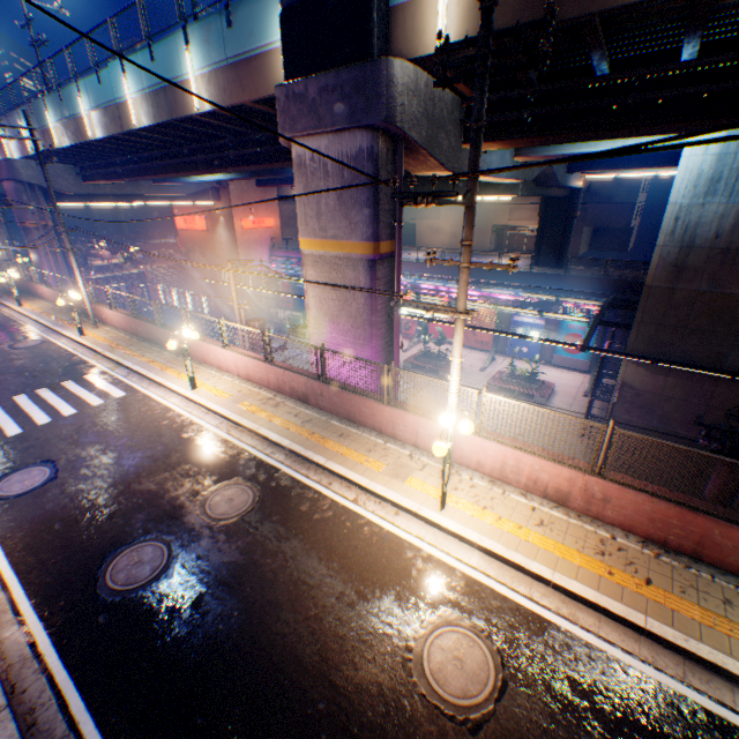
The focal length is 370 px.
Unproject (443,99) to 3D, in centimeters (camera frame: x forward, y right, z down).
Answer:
(1066, 215, -778)

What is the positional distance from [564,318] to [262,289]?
19569 millimetres

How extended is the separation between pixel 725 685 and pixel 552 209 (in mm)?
36321

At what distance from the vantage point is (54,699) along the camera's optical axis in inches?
206

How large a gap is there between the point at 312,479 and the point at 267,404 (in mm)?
4014

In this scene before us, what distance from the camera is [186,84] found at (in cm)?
1397

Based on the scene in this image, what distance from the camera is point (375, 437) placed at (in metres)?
10.6

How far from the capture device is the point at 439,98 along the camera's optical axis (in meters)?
10.4

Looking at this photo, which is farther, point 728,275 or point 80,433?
point 728,275

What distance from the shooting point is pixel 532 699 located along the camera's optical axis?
5176 millimetres

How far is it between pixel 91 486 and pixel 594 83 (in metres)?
16.3

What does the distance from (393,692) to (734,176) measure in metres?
17.9

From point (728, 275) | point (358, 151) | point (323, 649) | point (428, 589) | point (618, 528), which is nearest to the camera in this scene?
point (323, 649)

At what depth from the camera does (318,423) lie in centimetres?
1134

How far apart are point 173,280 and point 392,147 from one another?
36203 millimetres

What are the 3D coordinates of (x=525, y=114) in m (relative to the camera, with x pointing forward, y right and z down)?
(10.58, 4.48, -7.29)

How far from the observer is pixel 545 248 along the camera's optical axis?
116ft

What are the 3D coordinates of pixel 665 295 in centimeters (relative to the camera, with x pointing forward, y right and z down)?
(1460, 1170, -294)

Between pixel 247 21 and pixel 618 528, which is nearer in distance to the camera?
pixel 618 528

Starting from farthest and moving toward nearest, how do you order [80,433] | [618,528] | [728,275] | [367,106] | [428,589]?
[728,275], [80,433], [367,106], [618,528], [428,589]

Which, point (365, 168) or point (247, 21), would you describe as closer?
point (365, 168)

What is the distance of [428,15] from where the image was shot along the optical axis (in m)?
8.49

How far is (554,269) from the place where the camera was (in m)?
35.0
